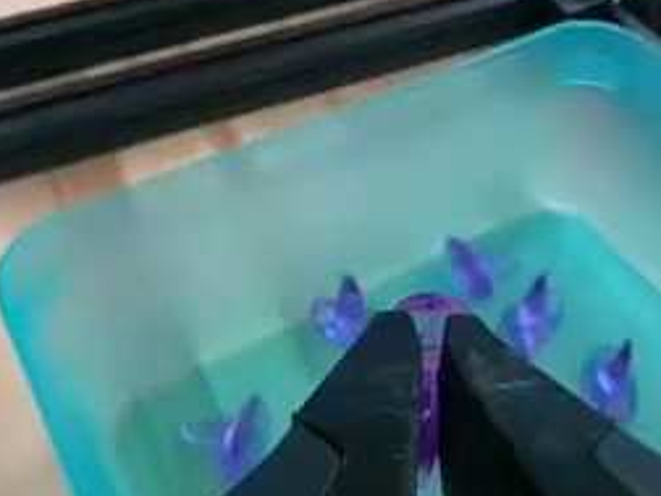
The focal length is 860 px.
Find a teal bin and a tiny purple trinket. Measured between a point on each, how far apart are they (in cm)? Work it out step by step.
Teal bin: pixel (562, 153), depth ≈ 28.3 cm
Tiny purple trinket: pixel (237, 436), depth ≈ 23.0 cm
Gap in the image plane ≈ 12.8 cm
Depth gap = 28.3 − 23.0 = 5.3 cm
Total distance = √(gap in the image plane² + depth gap²) = √(12.8² + 5.3²) = 13.9 cm
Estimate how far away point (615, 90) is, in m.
0.260
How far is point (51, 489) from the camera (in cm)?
22.1
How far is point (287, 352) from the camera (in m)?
0.249
